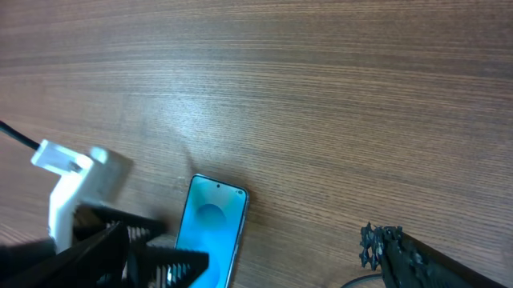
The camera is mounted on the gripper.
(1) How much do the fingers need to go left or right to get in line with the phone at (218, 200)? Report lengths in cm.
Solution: 3.9 cm to the left, more or less.
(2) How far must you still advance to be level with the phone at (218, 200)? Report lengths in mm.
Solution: 154 mm from the fingertips.
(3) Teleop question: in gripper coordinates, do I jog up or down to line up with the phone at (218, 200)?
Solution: It's down in the gripper's frame.
